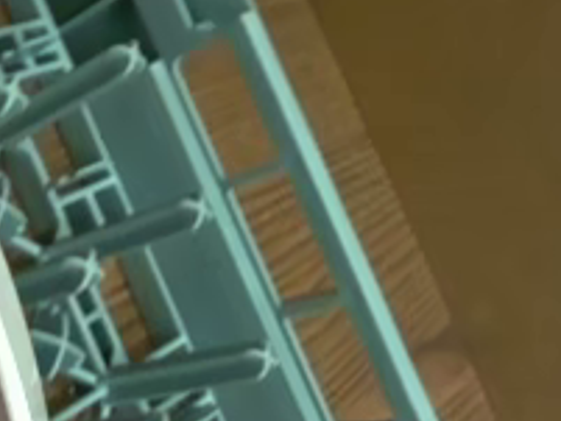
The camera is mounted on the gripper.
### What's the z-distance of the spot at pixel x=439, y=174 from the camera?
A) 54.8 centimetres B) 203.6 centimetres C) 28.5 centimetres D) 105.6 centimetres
A

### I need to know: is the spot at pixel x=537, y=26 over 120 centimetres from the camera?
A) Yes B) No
B

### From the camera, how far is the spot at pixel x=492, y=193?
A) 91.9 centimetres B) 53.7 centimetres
B

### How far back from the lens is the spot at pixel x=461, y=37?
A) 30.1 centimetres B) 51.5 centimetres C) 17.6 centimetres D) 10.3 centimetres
B

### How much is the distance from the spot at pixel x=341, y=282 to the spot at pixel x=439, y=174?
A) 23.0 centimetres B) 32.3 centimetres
A

